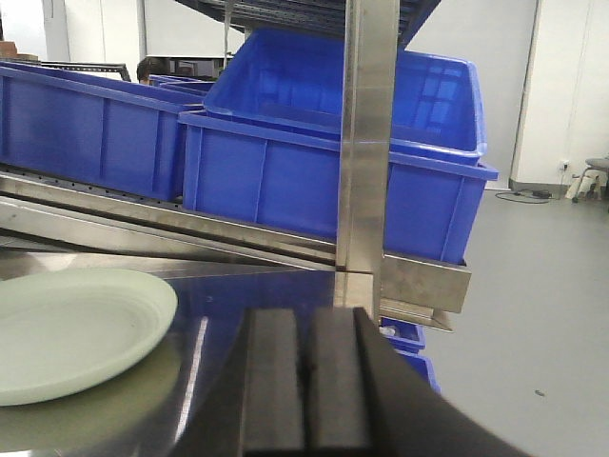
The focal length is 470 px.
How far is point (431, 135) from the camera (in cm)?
92.0
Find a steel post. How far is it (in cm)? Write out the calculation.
Location: (366, 143)
Opposite edges: (340, 159), (388, 161)
Span in pixels = √((388 - 340)² + (161 - 159)²) = 48 px
True span ≈ 6.1 cm
Depth = focal length × true span / span in pixels = 470 × 6.1 / 48 = 59.7 cm
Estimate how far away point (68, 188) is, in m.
0.777
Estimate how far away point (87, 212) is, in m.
0.764
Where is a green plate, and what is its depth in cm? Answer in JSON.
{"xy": [77, 333], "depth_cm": 44.7}
